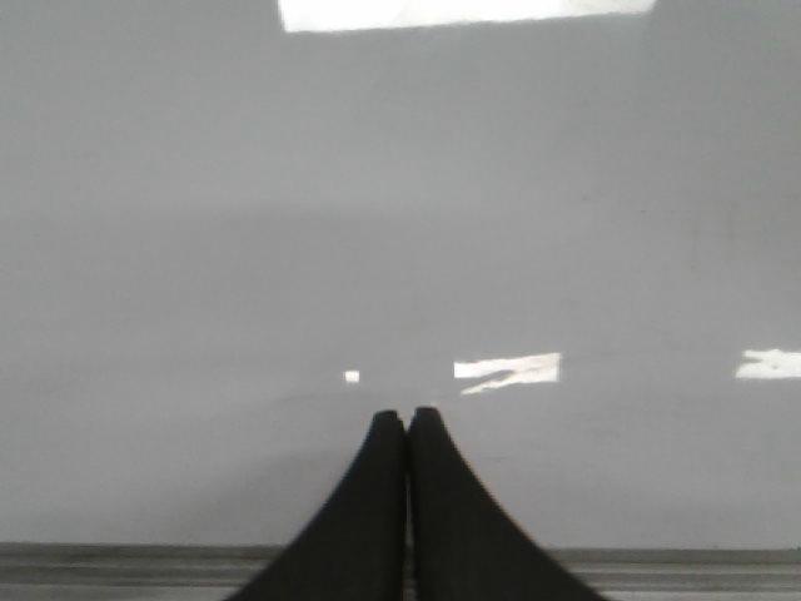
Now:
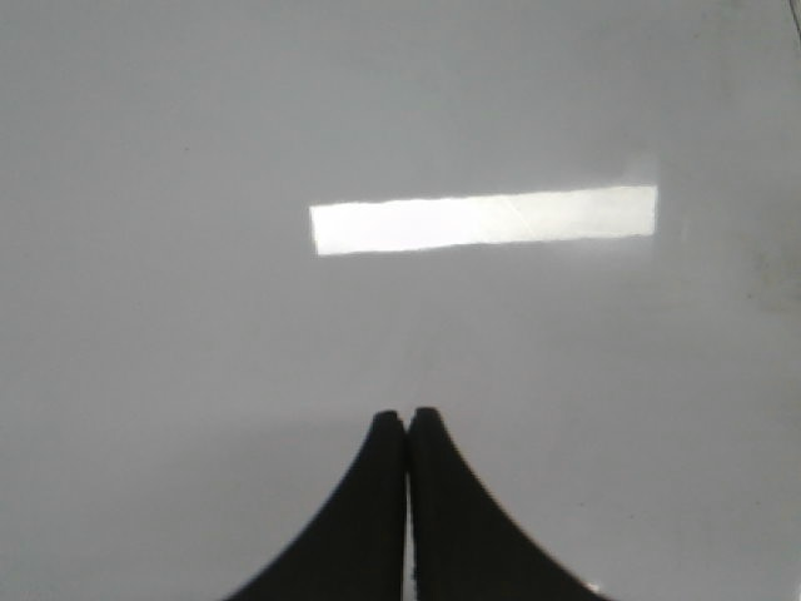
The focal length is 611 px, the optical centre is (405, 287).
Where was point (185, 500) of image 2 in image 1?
[118, 208]
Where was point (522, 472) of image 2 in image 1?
[518, 180]
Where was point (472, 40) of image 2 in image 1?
out of view
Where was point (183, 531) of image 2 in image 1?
[119, 242]
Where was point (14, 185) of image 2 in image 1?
out of view
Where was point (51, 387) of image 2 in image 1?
out of view
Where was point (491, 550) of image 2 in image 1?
on the gripper
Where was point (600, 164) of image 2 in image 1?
out of view
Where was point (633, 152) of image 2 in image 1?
out of view
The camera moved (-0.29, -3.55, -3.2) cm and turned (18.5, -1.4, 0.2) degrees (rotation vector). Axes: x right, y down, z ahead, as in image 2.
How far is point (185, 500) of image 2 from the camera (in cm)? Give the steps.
Same point in image 1: (118, 208)
Lens distortion: small
Corrected for the turn = (118, 208) rotated by (-18.5, 1.4, -0.2) degrees = (133, 408)
Parallax in y = 408 - 500 = -92 px
Pixels from centre = 408 - 287 = 121 px
Depth = (focal length * move down - pixels from centre * move ahead) / parallax = (611 * (-3.55) - 121 * (-3.2)) / (-92) = (-2169.05 - (-387.2)) / (-92) = -1781.85 / (-92) = 19.4 cm
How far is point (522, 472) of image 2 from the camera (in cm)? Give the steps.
Same point in image 1: (518, 180)
Lens distortion: small
Corrected for the turn = (518, 180) rotated by (-18.5, 1.4, -0.2) degrees = (533, 379)
Parallax in y = 379 - 472 = -93 px
Pixels from centre = 379 - 287 = 92 px
Depth = (focal length * move down - pixels from centre * move ahead) / parallax = (611 * (-3.55) - 92 * (-3.2)) / (-93) = (-2169.05 - (-294.4)) / (-93) = -1874.65 / (-93) = 20.2 cm
